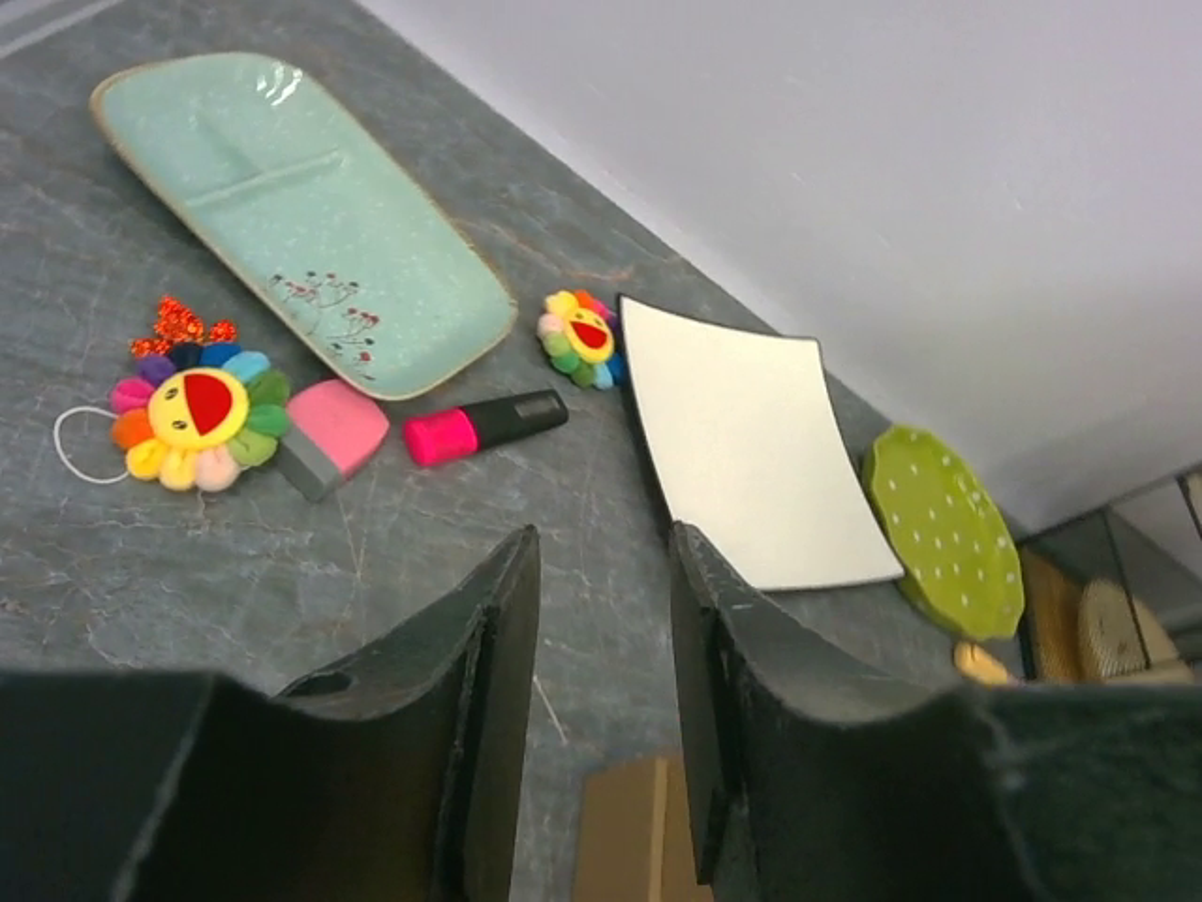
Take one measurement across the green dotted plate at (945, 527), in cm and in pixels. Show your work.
Real size ~ 19.2 cm
Edge pixels: (906, 426), (984, 640)
Size in the image = sqrt((984 - 906)**2 + (640 - 426)**2) = 228 px
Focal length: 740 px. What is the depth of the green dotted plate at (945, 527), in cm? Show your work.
Depth = focal length * real size / size in the image = 740 * 19.2 / 228 = 62.3 cm
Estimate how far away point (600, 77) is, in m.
0.55
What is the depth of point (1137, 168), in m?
0.51
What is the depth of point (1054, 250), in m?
0.57
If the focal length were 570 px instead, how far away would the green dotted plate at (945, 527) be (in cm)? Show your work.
Depth = focal length * real size / size in the image = 570 * 19.2 / 228 = 48.0 cm
